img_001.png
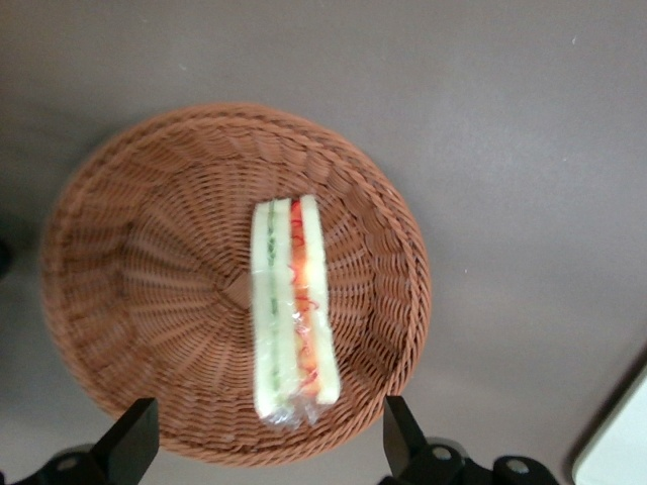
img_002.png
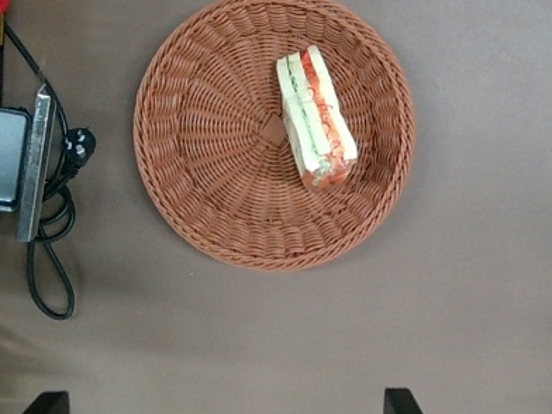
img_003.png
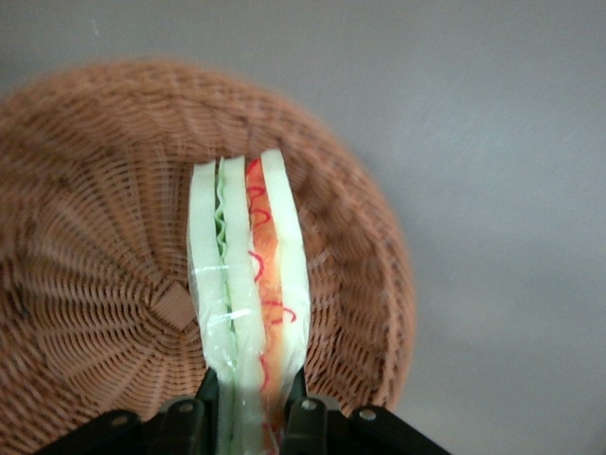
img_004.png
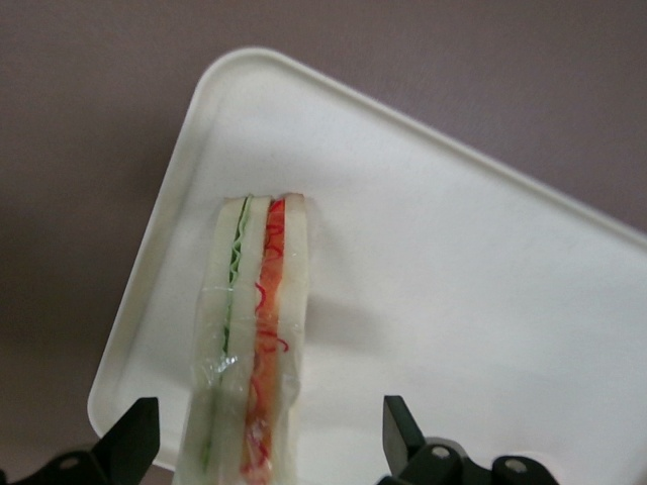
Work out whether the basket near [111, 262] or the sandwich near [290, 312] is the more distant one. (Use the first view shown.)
the basket
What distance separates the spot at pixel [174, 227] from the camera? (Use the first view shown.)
31.6 cm
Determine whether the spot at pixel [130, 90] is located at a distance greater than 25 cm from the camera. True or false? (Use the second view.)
true
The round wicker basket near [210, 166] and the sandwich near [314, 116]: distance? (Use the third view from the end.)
14.9 cm
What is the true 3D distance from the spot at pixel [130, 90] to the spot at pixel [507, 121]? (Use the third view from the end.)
42.8 cm
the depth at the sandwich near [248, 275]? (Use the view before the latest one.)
14.6 cm
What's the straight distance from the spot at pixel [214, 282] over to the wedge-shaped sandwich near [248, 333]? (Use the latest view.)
3.2 cm
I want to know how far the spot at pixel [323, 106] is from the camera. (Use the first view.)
30.8 cm
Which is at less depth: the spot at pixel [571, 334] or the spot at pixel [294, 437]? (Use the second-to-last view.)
the spot at pixel [294, 437]
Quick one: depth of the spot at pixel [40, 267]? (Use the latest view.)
24.2 cm
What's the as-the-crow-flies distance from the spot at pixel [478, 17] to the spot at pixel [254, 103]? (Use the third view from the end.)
26.6 cm
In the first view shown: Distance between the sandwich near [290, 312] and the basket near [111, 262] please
17.0 cm
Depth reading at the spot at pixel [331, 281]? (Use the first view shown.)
32.7 cm
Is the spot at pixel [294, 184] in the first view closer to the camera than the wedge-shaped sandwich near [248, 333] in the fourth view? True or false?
false
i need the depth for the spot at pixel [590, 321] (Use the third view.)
27.3 cm
